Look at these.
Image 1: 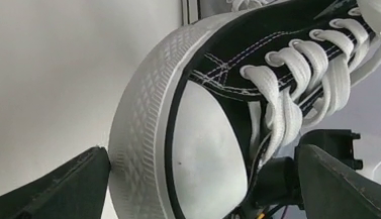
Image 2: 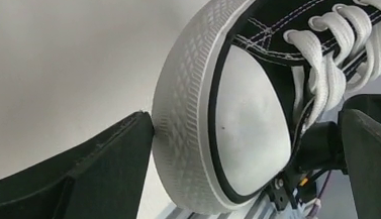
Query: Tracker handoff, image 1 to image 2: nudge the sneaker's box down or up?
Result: Up.
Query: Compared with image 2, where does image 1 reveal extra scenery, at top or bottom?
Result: Top.
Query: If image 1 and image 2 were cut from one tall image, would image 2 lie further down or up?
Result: Down.
